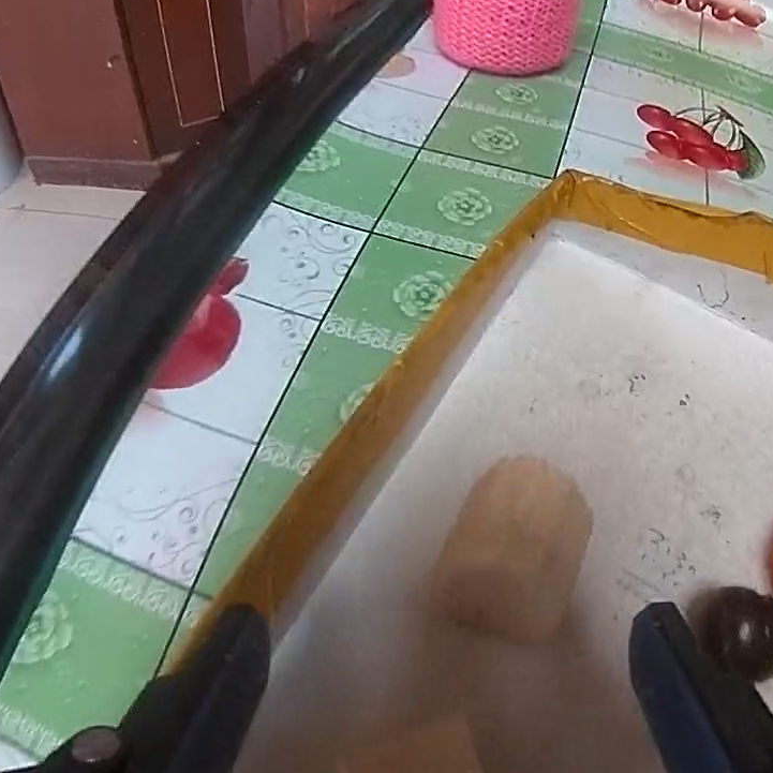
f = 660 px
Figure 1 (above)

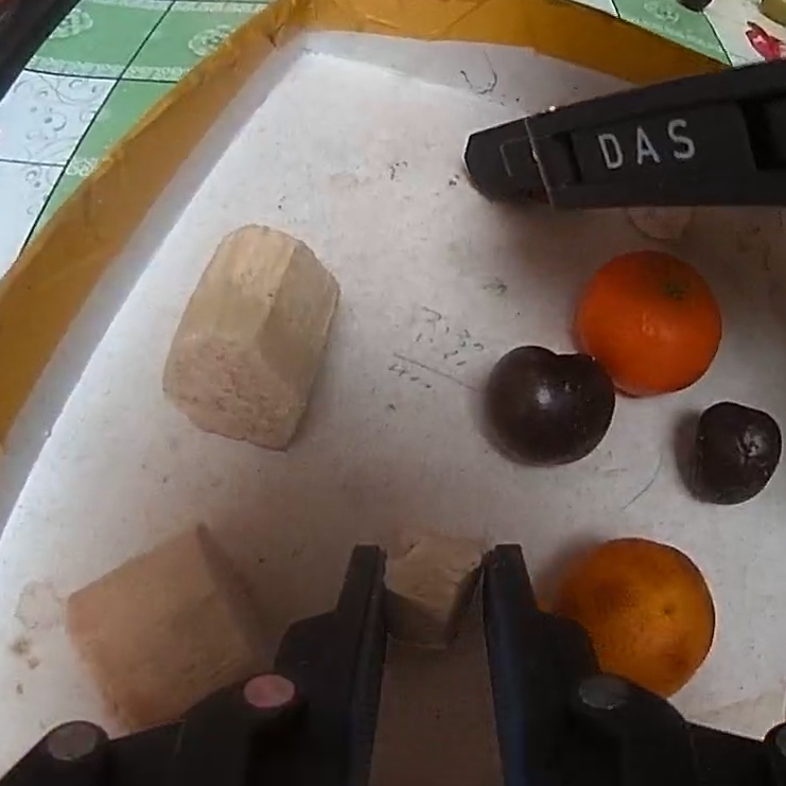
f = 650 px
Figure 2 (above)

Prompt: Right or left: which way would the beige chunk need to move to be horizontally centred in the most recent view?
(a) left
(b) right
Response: b

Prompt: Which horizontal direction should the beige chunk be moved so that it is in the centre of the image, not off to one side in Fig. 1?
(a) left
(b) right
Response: a

